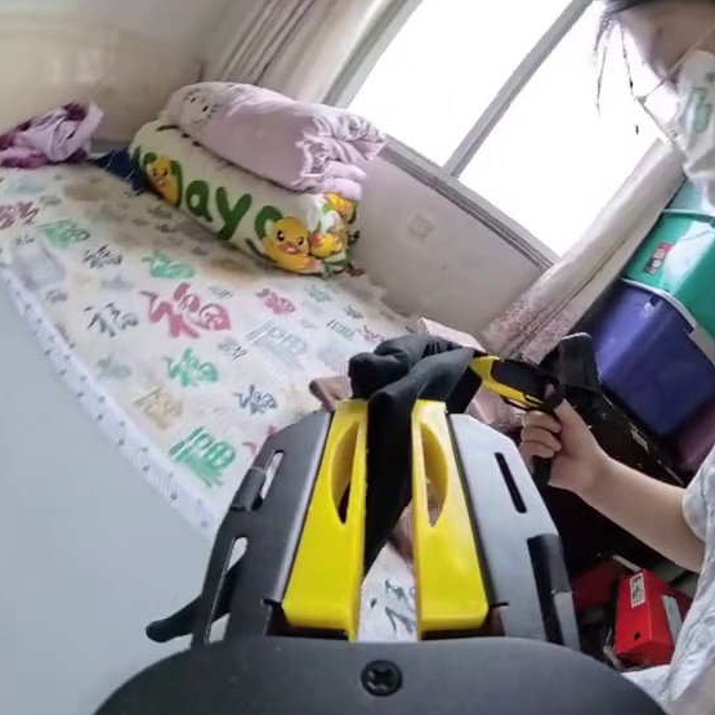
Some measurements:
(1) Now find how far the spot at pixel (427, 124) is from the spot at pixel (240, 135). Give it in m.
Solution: 1.13
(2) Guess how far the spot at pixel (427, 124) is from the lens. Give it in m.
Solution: 1.77
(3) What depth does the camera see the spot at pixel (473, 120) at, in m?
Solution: 1.67
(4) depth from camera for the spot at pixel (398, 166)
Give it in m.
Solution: 1.65
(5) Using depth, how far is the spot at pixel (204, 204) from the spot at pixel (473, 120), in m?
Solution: 1.43
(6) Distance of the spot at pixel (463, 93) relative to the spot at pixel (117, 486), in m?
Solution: 2.21
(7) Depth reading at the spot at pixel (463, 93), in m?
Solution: 1.63
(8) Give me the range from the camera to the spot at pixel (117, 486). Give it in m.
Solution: 0.48
